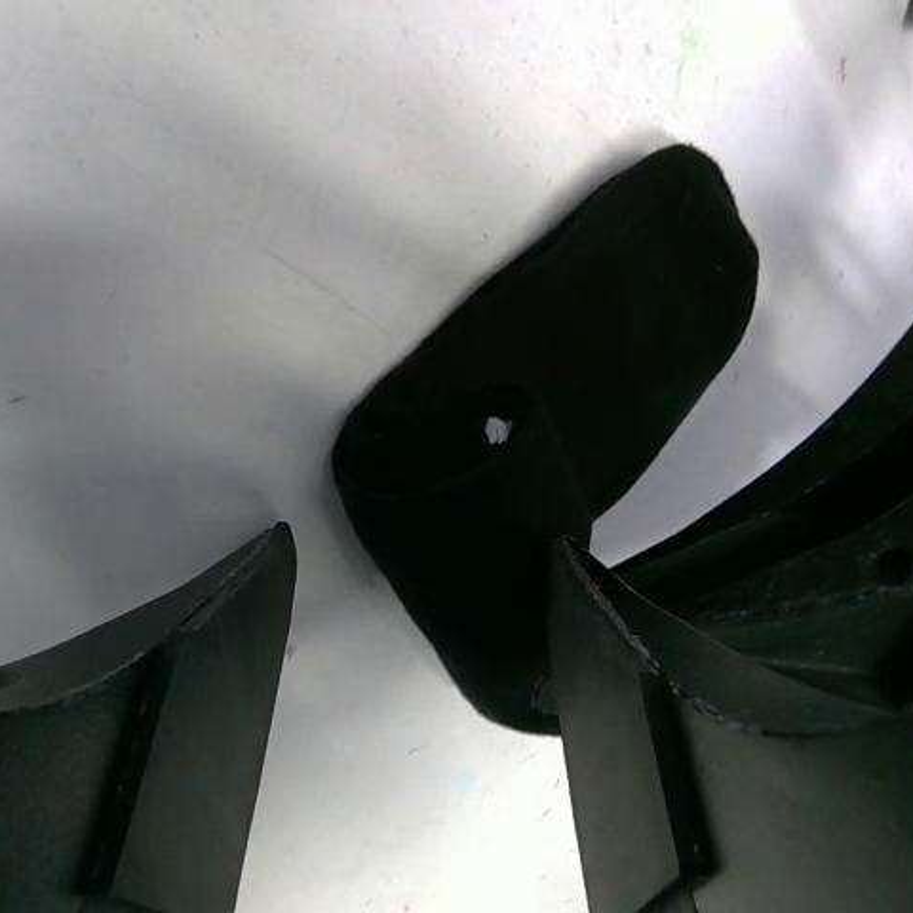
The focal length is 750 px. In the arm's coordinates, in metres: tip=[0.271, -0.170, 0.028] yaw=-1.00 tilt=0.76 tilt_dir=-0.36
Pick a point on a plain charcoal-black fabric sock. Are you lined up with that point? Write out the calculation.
Plain charcoal-black fabric sock: pixel (537, 404)
Spot straight below the gripper: (414, 547)
Offset right in the image: about 0.036 m
Offset up in the image: about 0.021 m
Image right, in the arm's axes = (cos(yaw), sin(yaw)) = (cos(-1.00), sin(-1.00)) = (0.540, -0.841)
Image up, in the arm's axes = (-sin(yaw), cos(yaw)) = (0.841, 0.540)
Move = offset right * image right + offset up * image up = 0.036 * (0.540, -0.841) + 0.021 * (0.841, 0.540) = (0.037, -0.019) m
Goal = tip + move = (0.271, -0.170) + (0.037, -0.019) = (0.308, -0.189) m
Distance to move = sqrt(0.037^2 + (-0.019)^2) = 0.042 m
Lined up (within 0.02 m)? 0.042 >= 0.02, so no
